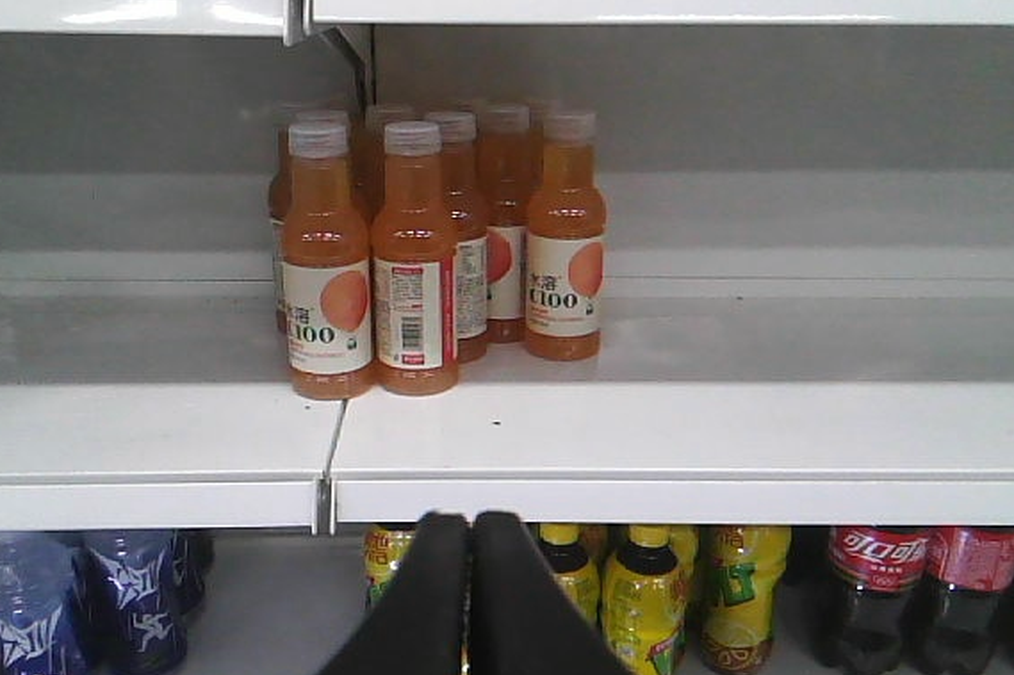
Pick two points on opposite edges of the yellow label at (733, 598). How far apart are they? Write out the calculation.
Physical size ≈ 5.8 cm
Edge pixels: (705, 597), (773, 601)
Size in pixels = √((773 − 705)² + (601 − 597)²) = 68 px
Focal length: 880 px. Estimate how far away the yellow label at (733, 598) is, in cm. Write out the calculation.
Distance from the camera = focal length × physical size / size in pixels = 880 × 5.8 / 68 = 75.1 cm
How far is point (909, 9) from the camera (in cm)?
45.2
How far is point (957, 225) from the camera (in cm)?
86.2
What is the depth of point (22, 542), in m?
0.676
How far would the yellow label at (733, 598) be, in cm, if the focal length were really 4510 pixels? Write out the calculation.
Distance from the camera = focal length × physical size / size in pixels = 4510 × 5.8 / 68 = 384.7 cm
